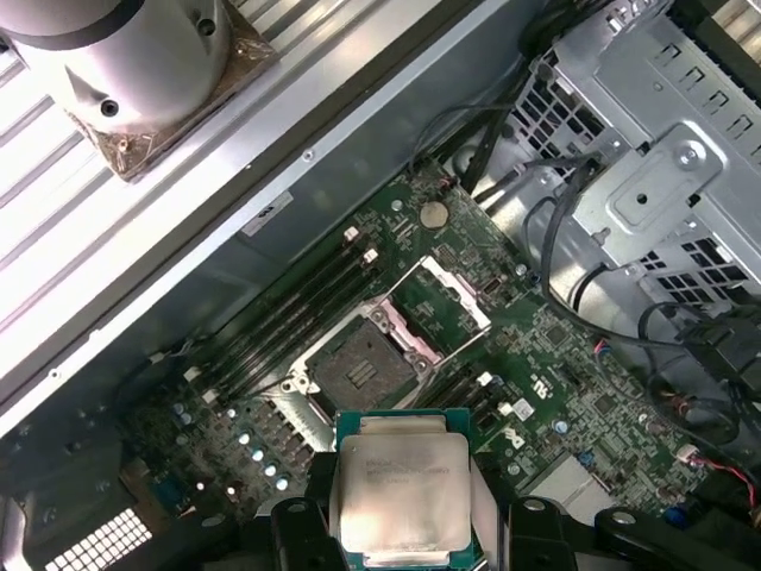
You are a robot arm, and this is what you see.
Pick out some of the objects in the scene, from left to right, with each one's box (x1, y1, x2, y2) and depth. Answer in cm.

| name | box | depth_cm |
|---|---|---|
| black cable | [112, 338, 207, 408] | 31.5 |
| green motherboard | [122, 168, 702, 517] | 34.0 |
| black cable | [407, 103, 512, 177] | 33.9 |
| black cable | [429, 112, 490, 180] | 36.2 |
| black cable | [460, 61, 530, 194] | 33.0 |
| black cable | [474, 153, 597, 205] | 35.5 |
| black cable | [572, 263, 609, 313] | 34.0 |
| black cable | [637, 302, 707, 371] | 32.2 |
| black cable | [686, 397, 740, 441] | 31.1 |
| black cable | [728, 382, 761, 443] | 26.7 |

